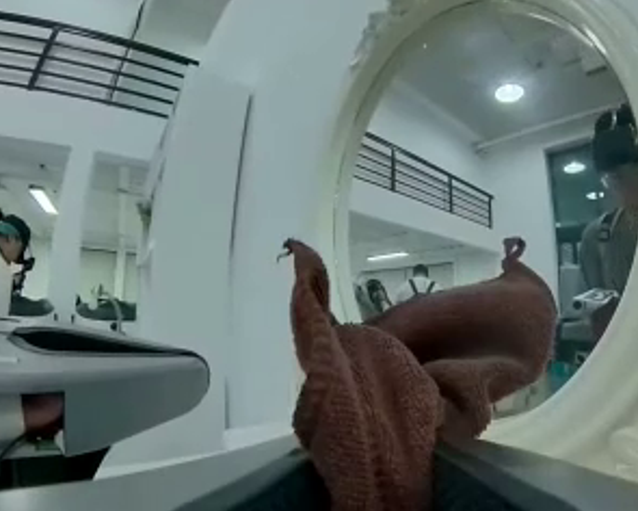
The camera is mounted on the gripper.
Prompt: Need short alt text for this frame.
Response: Brown cloth held near a round mirror

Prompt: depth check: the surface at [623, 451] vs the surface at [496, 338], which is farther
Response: the surface at [623, 451]

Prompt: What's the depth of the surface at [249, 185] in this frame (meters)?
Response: approximately 1.04 m

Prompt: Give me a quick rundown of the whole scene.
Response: A brown textured cloth is bunched up in the foreground, in front of a round mirror with a cream frame. The mirror reflects a railing, ceiling lights and some people. A grey device sticks in from the left, with a person partly visible behind it.

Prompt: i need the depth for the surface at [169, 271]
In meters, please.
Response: approximately 1.01 m

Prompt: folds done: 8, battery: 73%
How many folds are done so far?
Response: 8 folds

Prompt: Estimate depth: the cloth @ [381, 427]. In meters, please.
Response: approximately 0.09 m

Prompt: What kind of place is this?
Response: It's a white-walled indoor space with ceiling lights and a black-railed upper level.

